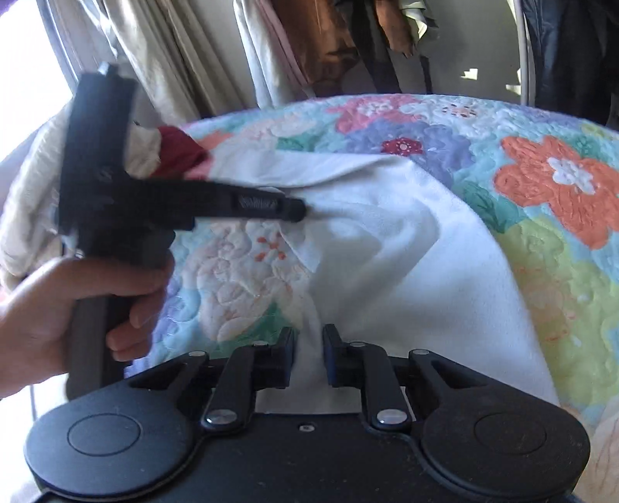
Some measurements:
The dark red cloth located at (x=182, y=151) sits 15.8 in from the camera.
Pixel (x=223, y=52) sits 40.7 in from the camera.
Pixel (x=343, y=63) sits 25.1 in from the camera.
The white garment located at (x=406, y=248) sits 6.2 in from the camera.
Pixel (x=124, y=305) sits 5.2 in from the camera.
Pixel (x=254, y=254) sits 8.2 in from the camera.
